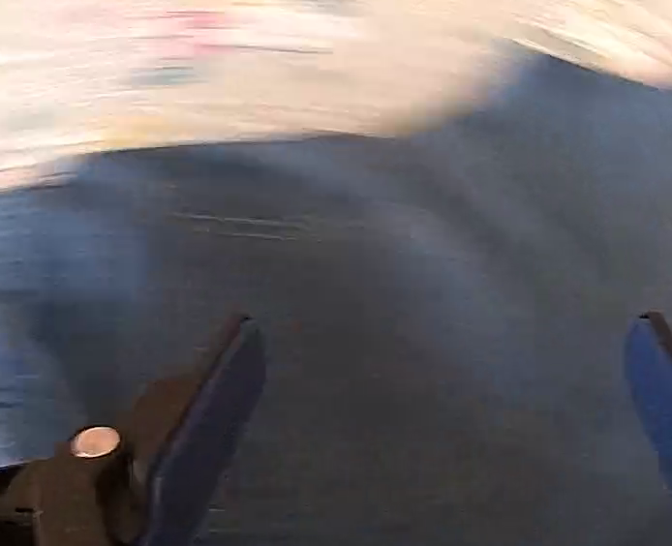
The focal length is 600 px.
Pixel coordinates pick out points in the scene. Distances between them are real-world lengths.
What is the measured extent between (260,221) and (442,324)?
6.9cm

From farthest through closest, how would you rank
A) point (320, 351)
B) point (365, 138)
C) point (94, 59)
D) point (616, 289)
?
point (94, 59) > point (365, 138) > point (616, 289) > point (320, 351)

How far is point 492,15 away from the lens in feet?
1.098

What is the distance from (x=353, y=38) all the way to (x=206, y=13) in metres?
0.086

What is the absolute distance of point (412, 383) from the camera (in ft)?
0.575

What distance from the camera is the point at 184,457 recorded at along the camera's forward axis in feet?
0.272

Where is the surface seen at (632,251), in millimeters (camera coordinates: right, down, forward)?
(115, -6, 213)

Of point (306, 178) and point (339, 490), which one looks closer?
point (339, 490)

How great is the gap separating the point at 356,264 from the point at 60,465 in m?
0.134

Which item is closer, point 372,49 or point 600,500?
point 600,500

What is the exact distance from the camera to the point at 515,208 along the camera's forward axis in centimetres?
21.9

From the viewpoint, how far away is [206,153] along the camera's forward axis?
211 mm

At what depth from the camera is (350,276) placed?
0.196 meters

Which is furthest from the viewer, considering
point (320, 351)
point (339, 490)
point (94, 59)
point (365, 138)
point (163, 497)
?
point (94, 59)

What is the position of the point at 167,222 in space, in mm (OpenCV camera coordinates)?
(-54, -15, 185)

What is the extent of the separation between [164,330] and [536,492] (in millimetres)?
115

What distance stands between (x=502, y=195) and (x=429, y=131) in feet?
0.135

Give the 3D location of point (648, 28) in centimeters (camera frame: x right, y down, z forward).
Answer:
(21.5, -16.7, 34.8)

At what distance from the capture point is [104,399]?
148 mm

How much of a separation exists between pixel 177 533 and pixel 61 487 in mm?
17

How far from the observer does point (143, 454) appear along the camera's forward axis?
0.079 meters

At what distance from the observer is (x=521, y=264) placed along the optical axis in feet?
0.672
